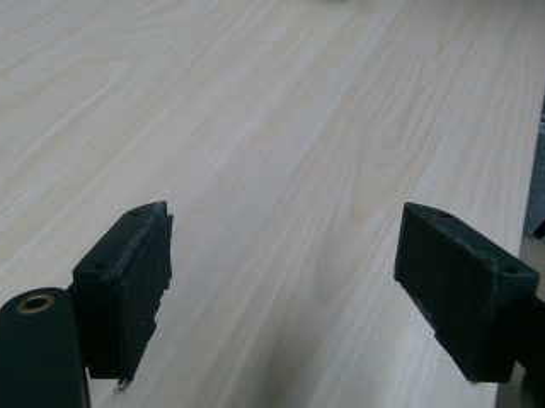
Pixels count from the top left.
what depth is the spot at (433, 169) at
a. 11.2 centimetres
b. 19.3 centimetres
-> b
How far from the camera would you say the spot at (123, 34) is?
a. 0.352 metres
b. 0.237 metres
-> b
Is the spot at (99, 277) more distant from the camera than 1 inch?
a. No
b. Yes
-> b
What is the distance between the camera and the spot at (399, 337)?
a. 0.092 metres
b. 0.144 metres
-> b
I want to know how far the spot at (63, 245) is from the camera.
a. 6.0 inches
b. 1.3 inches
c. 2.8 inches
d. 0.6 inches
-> a
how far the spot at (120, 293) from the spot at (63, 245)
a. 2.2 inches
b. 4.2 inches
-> b
